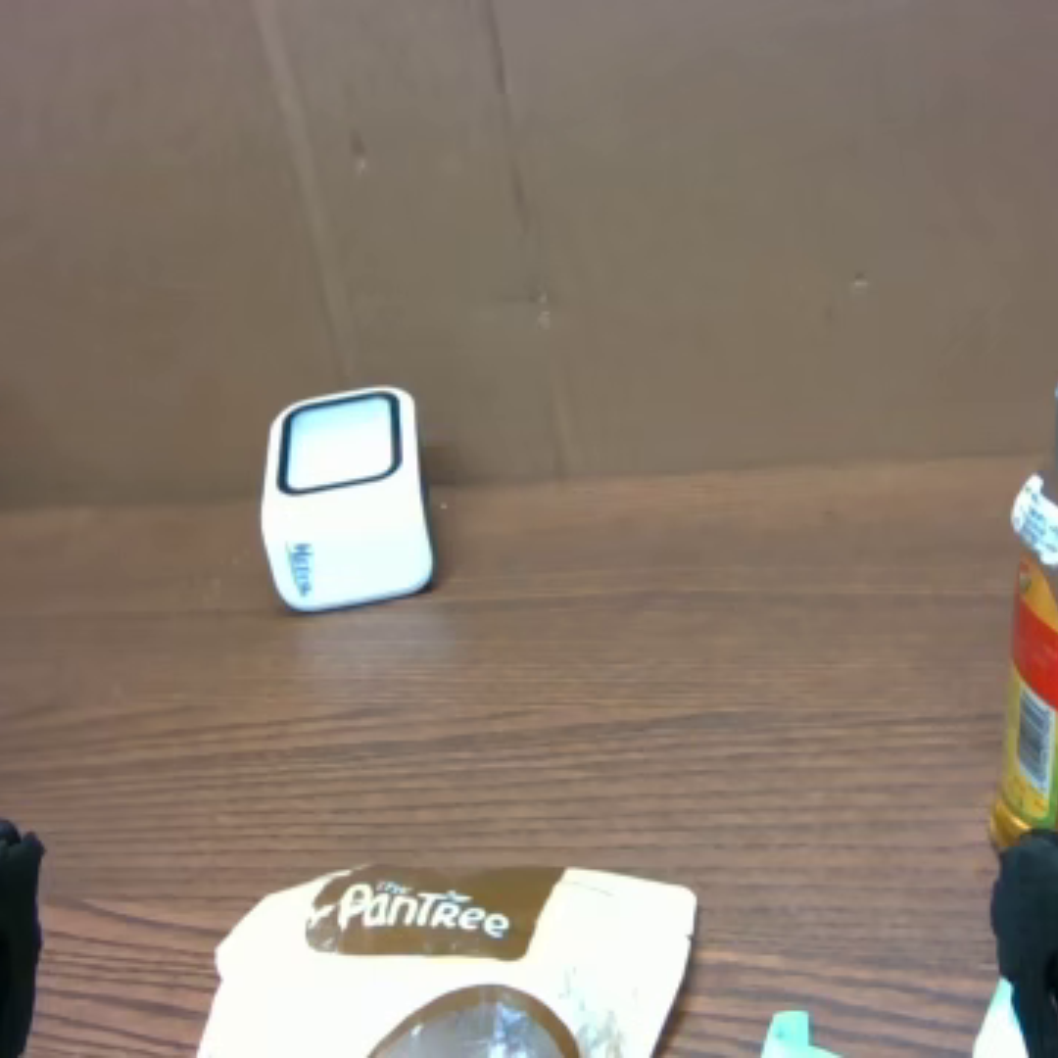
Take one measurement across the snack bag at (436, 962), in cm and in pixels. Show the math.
True size ≈ 14.3 cm
Edge pixels: (218, 962), (686, 962)
Size in the image = 686 − 218 = 468 px
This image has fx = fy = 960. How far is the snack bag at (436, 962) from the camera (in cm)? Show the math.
Distance from the camera = focal length × true size ÷ size in the image = 960 × 14.3 ÷ 468 = 29.3 cm
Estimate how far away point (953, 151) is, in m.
0.516
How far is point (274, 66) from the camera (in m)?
0.579
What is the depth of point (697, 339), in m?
0.593
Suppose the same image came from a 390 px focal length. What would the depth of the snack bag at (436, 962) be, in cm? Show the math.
Distance from the camera = focal length × true size ÷ size in the image = 390 × 14.3 ÷ 468 = 11.9 cm
